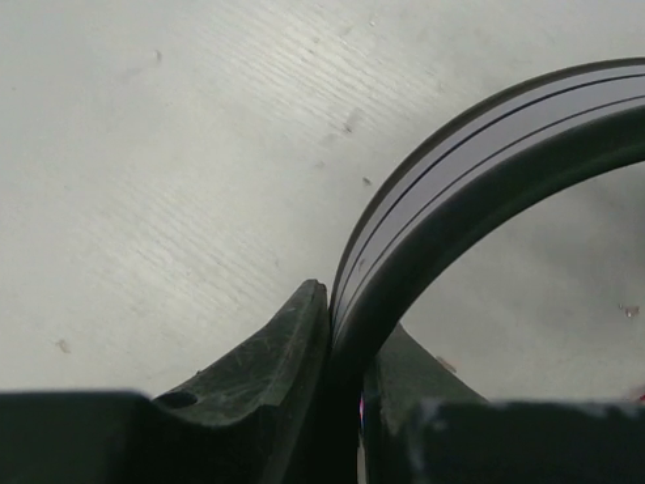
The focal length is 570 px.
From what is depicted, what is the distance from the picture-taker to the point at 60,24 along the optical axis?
0.275 metres

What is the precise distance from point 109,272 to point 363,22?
17.4cm

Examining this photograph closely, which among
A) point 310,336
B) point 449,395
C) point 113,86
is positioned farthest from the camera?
point 113,86

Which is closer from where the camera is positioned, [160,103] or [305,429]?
[305,429]

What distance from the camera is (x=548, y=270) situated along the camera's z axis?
0.264 metres

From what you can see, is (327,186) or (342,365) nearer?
(342,365)

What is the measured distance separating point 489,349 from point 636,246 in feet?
0.279

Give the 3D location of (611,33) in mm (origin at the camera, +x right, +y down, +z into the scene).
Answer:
(131, -95, 244)

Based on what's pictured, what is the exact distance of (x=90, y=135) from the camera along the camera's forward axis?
281 millimetres

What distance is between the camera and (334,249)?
0.901 feet

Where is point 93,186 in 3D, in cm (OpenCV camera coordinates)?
(-11.2, -2.7, 28.5)

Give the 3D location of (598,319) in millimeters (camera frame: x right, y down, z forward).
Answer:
(134, 38, 264)

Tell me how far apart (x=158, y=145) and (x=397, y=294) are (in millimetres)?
218

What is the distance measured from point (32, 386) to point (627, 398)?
0.994 ft

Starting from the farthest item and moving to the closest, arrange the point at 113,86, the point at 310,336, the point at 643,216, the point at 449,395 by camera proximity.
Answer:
the point at 113,86 > the point at 643,216 > the point at 310,336 > the point at 449,395

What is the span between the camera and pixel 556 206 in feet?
0.849

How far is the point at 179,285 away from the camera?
0.288 m

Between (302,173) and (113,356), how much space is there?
136mm

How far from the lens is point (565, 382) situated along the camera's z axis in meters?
0.271

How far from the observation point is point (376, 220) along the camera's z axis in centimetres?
10.8

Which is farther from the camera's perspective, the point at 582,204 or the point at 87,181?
the point at 87,181

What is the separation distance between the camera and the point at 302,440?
0.076 meters

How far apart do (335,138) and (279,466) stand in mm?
218
